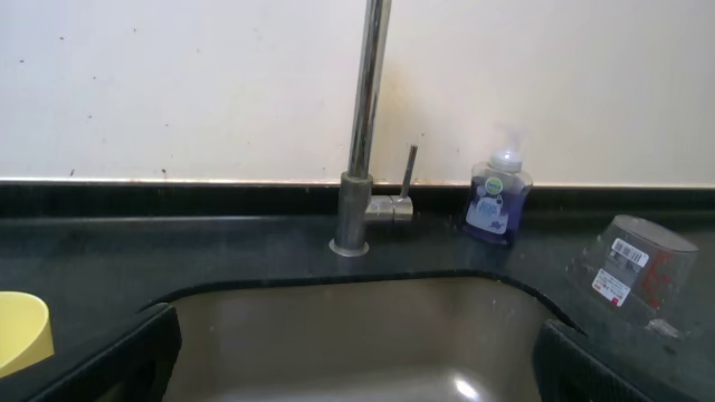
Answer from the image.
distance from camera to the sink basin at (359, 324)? about 0.419 metres
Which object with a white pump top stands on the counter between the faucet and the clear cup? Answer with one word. Bottle
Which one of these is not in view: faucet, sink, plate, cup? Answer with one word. Plate
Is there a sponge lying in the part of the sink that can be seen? No, no sponge can be seen in the sink.
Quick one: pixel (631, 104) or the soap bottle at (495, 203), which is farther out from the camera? pixel (631, 104)
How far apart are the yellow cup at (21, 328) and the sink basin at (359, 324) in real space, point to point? about 0.293 metres
